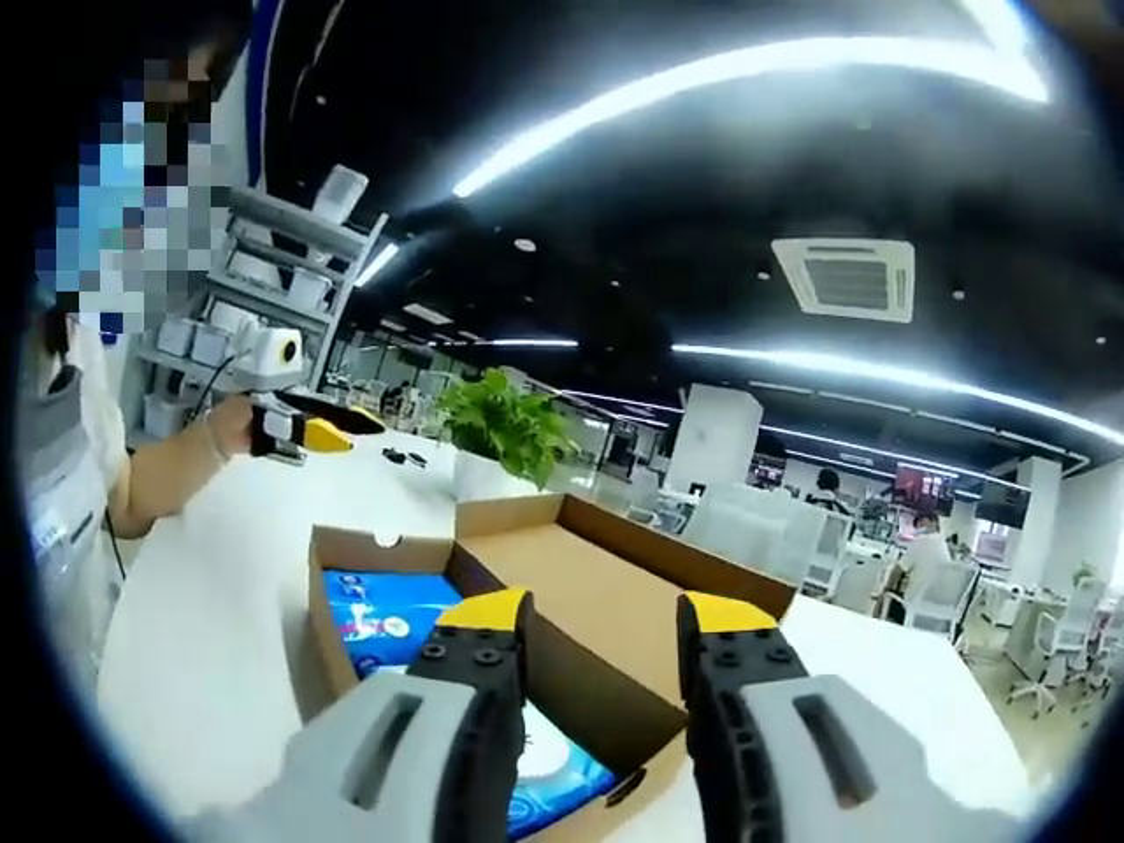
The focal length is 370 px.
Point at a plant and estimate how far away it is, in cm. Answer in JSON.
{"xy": [497, 422], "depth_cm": 80.7}
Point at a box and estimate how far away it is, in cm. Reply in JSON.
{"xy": [603, 575], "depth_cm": 33.5}
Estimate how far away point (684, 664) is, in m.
0.086
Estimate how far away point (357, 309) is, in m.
4.822
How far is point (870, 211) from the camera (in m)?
1.407
